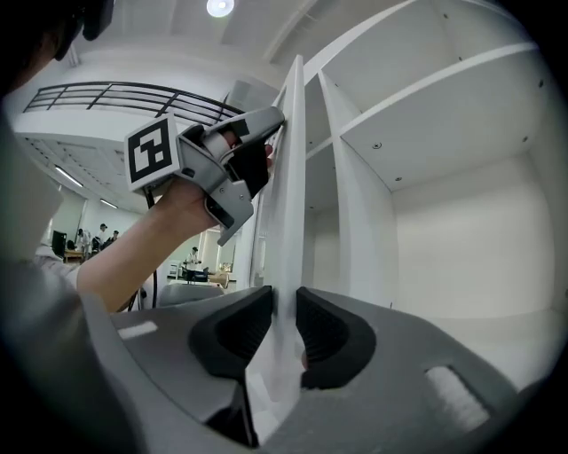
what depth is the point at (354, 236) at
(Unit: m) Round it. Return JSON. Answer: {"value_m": 0.14}
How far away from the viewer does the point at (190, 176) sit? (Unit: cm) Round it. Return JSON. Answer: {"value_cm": 10}
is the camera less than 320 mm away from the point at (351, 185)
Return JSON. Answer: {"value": true}
